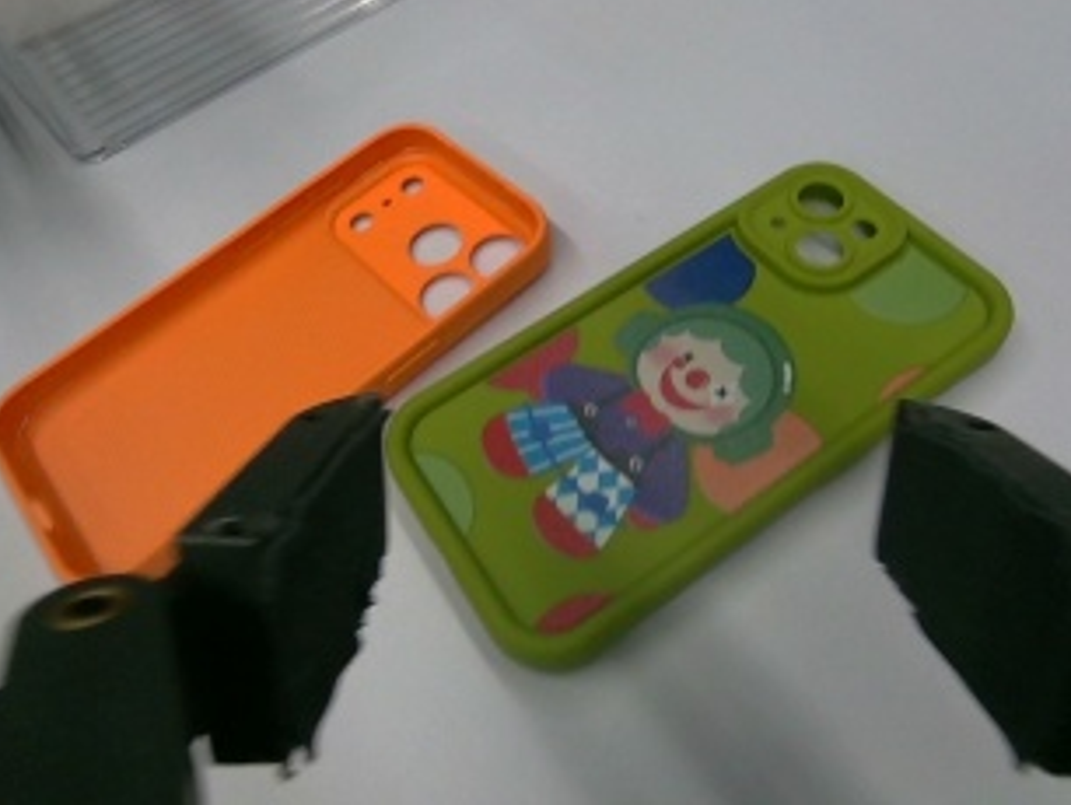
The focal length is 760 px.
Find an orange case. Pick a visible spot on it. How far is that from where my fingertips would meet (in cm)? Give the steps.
Where the fingertips would meet: pixel (620, 443), depth ≈ 11.2 cm
Orange case: pixel (299, 323), depth ≈ 22.0 cm
Ahead = object depth − fingertip depth = 22.0 − 11.2 = 10.8 cm
Right of the fingertips ≈ -8.4 cm
Down from the fingertips ≈ -2.7 cm
Straight-line distance = √(ahead² + right² + down²) = √(10.8² + (-8.4)² + (-2.7)²) = 13.9 cm
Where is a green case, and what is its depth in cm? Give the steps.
Pixel: (614, 446)
Opposite edges: (448, 564), (940, 236)
Apparent size = √((940 − 448)² + (564 − 236)²) = 591 px
Real size ≈ 14.7 cm
Distance = focal length × real size ÷ apparent size = 760 × 14.7 ÷ 591 = 18.9 cm
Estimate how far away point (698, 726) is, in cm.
15.5
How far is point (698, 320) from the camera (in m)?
0.193
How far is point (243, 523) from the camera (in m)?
0.071
